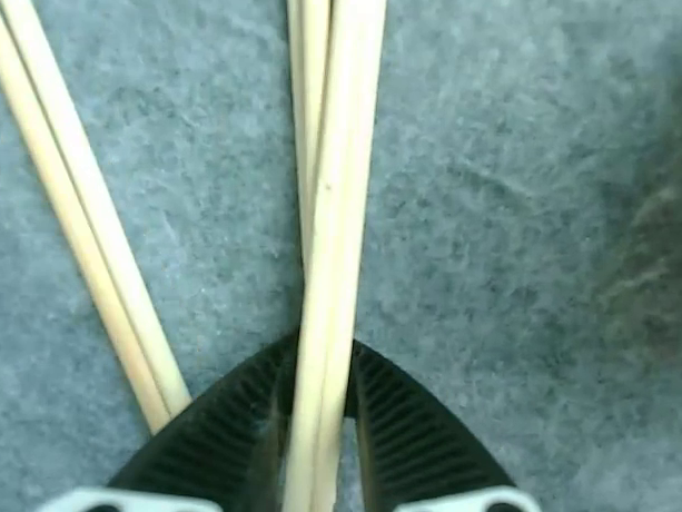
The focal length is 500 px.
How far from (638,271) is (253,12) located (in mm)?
105

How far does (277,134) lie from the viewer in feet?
0.369

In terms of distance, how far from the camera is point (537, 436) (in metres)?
0.123

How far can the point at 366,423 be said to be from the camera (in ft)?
0.311

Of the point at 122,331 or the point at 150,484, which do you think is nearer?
the point at 150,484

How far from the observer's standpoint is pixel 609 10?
0.352ft

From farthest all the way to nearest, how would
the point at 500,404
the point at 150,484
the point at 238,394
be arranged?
the point at 500,404 → the point at 238,394 → the point at 150,484

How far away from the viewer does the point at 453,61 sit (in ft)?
0.359

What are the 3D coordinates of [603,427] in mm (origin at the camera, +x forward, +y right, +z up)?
(122, 64, -42)

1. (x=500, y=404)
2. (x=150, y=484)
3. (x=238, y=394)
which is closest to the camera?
(x=150, y=484)

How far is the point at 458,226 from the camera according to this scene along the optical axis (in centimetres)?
11.5

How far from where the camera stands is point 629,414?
122mm

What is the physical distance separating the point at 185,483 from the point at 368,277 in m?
0.058

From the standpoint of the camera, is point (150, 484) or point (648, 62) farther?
point (648, 62)

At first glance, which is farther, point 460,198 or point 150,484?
point 460,198

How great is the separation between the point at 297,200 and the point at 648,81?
0.269ft

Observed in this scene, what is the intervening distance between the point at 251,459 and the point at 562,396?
78mm

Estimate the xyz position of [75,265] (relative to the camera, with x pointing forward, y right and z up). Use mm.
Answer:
(117, -61, -2)

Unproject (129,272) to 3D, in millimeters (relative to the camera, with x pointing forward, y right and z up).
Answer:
(115, -48, -4)

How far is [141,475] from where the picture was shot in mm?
81

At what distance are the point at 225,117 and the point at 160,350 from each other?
55 mm

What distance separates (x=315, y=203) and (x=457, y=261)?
3.7 centimetres

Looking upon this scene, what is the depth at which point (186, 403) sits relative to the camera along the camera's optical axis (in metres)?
0.121
